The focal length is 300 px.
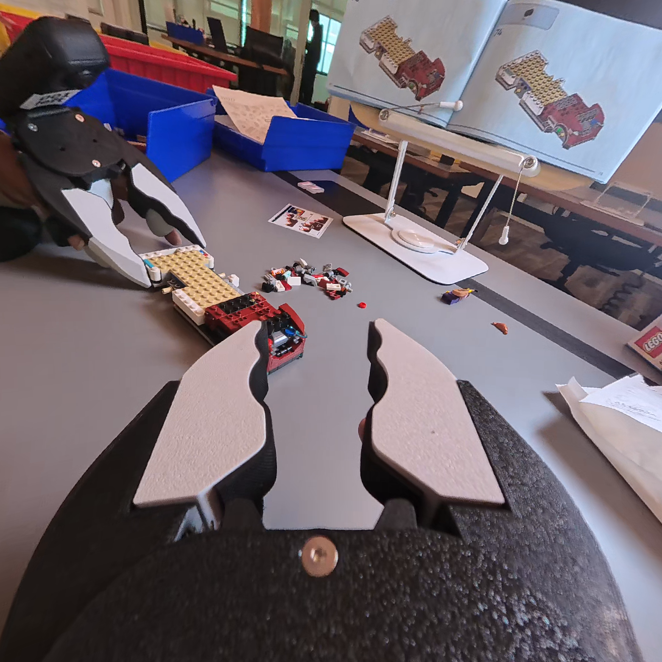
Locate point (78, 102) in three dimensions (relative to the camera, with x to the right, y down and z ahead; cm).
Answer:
(-42.7, -38.2, 51.4)

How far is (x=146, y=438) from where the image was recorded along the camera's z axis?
71 millimetres

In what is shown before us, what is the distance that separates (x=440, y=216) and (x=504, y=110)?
1846 millimetres

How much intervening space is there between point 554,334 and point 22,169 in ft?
1.870

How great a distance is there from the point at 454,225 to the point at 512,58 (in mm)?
3183

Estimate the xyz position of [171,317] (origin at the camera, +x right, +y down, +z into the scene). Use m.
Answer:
(-0.141, -0.011, 0.263)

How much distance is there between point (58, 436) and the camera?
0.168 metres

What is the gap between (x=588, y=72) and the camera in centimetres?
33.6

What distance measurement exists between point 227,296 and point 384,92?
352 millimetres

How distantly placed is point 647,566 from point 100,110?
915 mm

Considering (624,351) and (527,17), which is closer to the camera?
(527,17)

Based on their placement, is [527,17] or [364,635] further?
[527,17]

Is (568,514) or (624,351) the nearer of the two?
(568,514)

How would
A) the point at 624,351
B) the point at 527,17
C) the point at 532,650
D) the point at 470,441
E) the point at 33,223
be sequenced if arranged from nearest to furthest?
the point at 532,650 → the point at 470,441 → the point at 33,223 → the point at 527,17 → the point at 624,351

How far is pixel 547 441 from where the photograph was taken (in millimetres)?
259

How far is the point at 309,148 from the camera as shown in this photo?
0.701 metres

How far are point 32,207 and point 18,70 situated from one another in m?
0.175

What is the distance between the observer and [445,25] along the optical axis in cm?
37.4

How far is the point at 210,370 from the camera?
3.72 inches

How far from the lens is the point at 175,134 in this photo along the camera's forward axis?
18.07 inches

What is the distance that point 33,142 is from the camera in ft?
0.761

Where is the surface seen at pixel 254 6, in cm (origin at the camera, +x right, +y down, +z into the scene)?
(-88.9, -368.5, 361.0)

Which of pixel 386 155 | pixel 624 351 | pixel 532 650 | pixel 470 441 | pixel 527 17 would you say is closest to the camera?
pixel 532 650
